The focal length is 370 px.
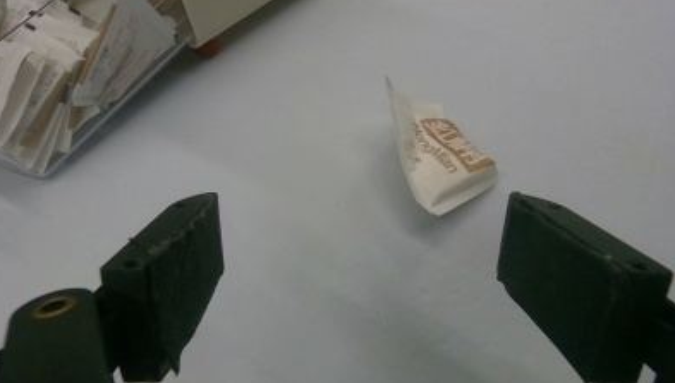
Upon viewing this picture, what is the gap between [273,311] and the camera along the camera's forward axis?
0.465 feet

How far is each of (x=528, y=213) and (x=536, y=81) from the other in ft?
0.531

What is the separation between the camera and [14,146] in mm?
171

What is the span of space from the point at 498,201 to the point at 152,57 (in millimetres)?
199

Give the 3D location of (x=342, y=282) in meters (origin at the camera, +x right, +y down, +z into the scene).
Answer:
(0.002, 0.036, 0.148)

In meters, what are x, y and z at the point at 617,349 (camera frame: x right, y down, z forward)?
(0.050, 0.028, 0.069)

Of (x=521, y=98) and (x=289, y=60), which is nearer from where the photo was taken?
(x=521, y=98)

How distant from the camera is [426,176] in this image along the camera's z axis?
0.160m

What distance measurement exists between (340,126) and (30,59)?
152 mm

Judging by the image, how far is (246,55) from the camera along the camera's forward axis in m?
0.249

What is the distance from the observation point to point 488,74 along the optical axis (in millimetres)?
221

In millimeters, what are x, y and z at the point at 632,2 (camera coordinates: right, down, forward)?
(203, -130, 261)

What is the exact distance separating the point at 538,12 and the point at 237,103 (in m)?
0.215

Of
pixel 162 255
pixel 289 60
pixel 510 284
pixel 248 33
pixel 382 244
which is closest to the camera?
pixel 162 255

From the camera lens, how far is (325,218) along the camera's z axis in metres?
0.166

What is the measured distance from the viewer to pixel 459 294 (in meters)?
0.142

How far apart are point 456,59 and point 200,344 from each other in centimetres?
20.9

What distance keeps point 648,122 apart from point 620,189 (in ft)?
0.170

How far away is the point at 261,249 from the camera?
0.158 metres

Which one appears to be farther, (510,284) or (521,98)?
(521,98)

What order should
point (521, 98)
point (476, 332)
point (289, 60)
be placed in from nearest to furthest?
point (476, 332) < point (521, 98) < point (289, 60)

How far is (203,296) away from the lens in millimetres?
83

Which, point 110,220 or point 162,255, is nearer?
point 162,255
